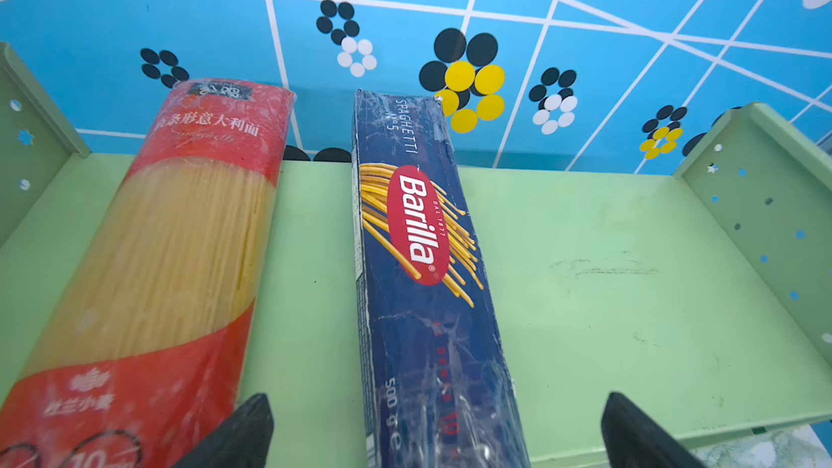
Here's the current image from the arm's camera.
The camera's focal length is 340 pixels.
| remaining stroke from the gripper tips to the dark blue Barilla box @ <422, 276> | 3 inches |
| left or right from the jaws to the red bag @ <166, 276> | Left |
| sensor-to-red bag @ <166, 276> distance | 6 inches |
